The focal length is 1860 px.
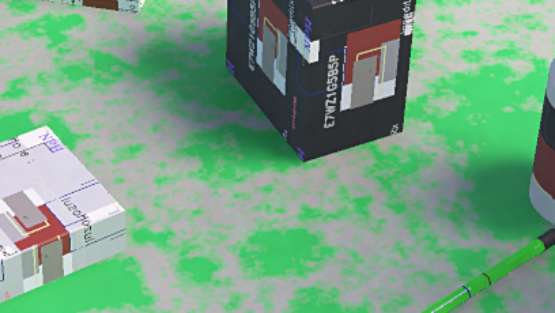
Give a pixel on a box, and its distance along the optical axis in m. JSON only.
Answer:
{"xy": [19, 214], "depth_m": 0.889}

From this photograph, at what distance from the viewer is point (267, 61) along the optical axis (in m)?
0.974

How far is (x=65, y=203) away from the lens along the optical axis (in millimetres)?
897

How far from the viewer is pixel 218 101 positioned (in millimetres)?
1006

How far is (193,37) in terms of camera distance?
1.050 meters

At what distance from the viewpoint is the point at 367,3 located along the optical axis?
3.022 ft

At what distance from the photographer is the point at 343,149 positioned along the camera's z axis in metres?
0.976

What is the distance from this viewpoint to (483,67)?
103.8 cm
